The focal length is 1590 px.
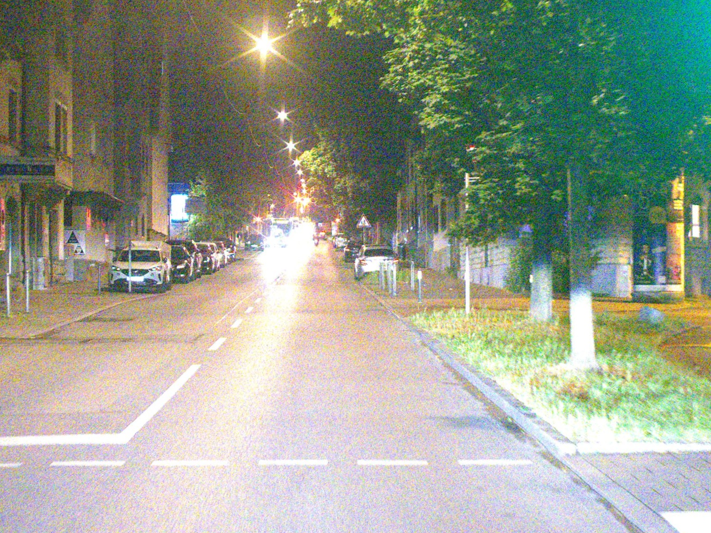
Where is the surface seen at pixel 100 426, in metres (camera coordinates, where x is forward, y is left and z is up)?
(13.18, 2.11, -1.32)

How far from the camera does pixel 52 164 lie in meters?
45.4

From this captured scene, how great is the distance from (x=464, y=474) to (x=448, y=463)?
0.47 m

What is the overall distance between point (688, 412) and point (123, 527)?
5983mm

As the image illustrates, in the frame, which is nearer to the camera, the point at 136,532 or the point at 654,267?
the point at 136,532

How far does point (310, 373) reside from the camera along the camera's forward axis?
61.8ft

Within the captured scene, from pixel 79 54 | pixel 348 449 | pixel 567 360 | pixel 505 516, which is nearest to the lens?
pixel 505 516

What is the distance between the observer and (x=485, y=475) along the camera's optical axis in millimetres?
10461

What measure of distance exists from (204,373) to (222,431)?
6.09 meters

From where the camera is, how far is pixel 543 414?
1311 cm

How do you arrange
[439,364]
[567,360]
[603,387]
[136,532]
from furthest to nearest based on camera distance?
[439,364] → [567,360] → [603,387] → [136,532]

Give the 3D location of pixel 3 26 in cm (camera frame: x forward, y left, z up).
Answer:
(3901, 864, 585)

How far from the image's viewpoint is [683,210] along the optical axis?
43.9 metres

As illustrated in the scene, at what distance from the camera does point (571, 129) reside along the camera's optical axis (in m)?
13.9

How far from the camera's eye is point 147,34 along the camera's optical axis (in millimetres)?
76782

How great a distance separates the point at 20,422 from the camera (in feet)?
44.7

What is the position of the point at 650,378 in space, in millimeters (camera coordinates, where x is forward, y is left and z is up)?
(16571, -3074, -1159)

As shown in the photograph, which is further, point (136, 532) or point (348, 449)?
point (348, 449)

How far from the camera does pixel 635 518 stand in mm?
8666

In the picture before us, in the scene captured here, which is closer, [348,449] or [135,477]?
[135,477]

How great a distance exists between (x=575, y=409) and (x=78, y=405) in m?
4.94

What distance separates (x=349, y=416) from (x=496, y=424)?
1.39 m

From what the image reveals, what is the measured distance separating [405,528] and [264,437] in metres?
4.08
